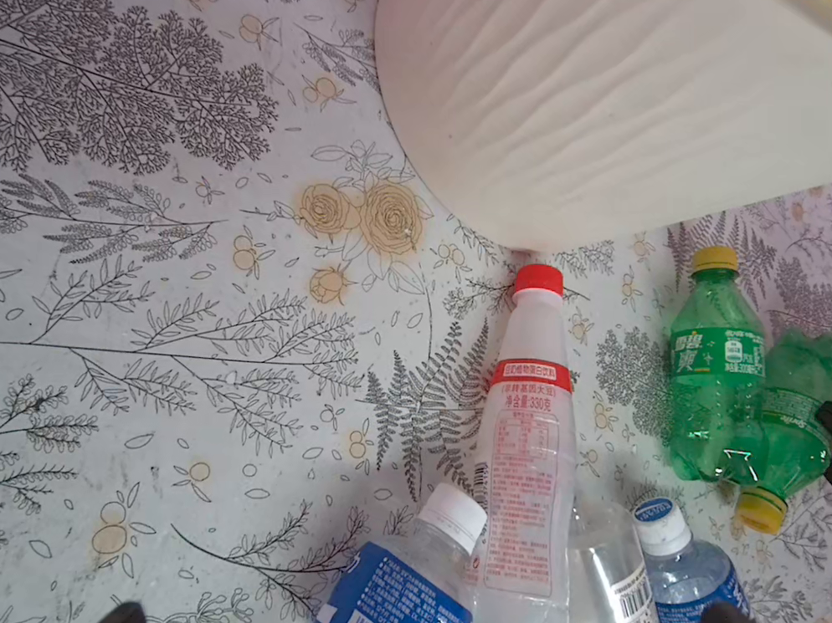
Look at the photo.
Input: To widen the gap between the red cap at (539, 278) and the green bottle at (717, 334), which way in the picture should the red cap at (539, 278) be slid, right or left?
Output: Left.
Input: In a left-right flipped copy of this picture, which side would the red cap at (539, 278) be on relative to the green bottle at (717, 334), left or right?
Output: Right.
